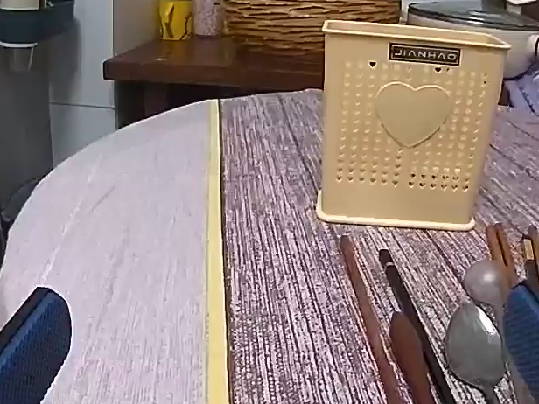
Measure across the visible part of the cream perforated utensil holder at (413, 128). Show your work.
Actual size: about 13.1 cm
Edges: (323, 120), (489, 132)
Apparent size = sqrt((489 - 323)^2 + (132 - 120)^2) = 166 px
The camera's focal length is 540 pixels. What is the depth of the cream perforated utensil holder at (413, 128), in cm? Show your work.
Distance from the camera = focal length * actual size / apparent size = 540 * 13.1 / 166 = 42.6 cm
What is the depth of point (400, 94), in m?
0.393
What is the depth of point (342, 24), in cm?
44.4
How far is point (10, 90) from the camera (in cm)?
95.3
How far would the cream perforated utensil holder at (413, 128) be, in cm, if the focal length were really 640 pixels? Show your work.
Distance from the camera = focal length * actual size / apparent size = 640 * 13.1 / 166 = 50.5 cm
